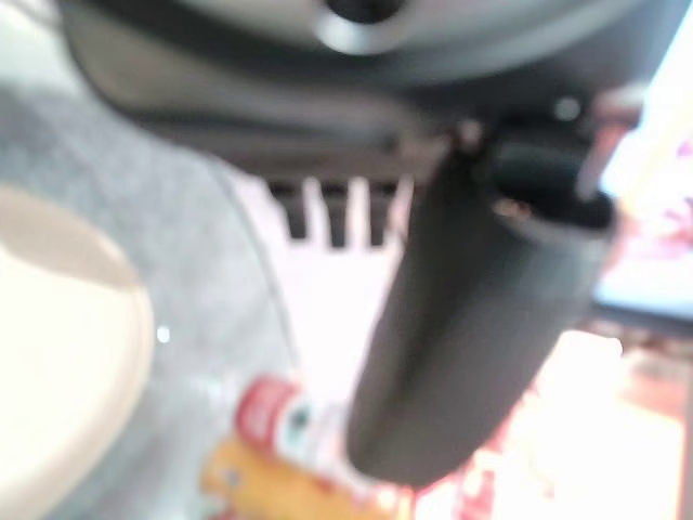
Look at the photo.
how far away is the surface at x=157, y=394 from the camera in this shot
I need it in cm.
25.6 cm
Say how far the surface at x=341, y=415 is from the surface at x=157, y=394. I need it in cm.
14.7 cm
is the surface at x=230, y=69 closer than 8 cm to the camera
yes
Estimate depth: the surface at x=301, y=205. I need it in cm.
13.7 cm
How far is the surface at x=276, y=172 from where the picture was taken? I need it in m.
0.075 m
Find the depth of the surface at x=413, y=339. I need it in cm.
6.4 cm
